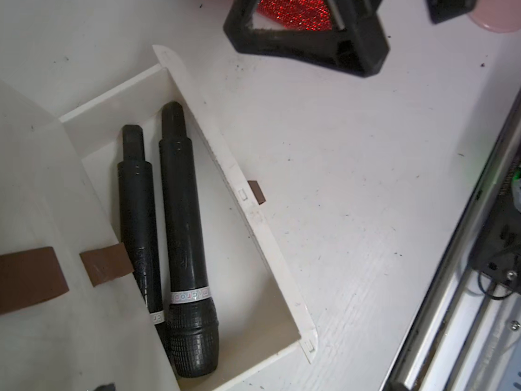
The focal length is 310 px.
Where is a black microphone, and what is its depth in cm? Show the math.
Position in the image: (194, 339)
Endpoints: (183, 111), (194, 377)
Size in pixels = √((194 - 183)² + (377 - 111)²) = 266 px
Physical size ≈ 22.8 cm
Depth = focal length · physical size / size in pixels = 310 · 22.8 / 266 = 26.6 cm
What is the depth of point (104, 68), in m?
0.333
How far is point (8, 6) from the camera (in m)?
0.335
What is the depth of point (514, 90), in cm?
34.1
